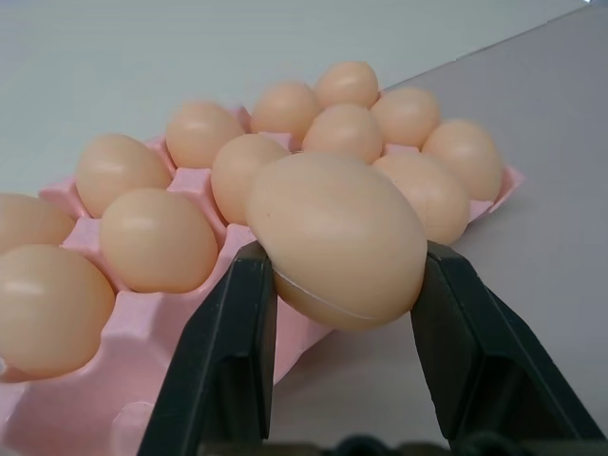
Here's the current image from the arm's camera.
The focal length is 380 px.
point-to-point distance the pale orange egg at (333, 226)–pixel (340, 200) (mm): 7
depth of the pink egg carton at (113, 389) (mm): 125
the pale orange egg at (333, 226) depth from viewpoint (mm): 81
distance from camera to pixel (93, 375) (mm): 122
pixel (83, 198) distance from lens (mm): 164
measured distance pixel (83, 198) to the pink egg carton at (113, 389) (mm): 85
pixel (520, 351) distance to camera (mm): 64
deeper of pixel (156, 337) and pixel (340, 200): pixel (156, 337)
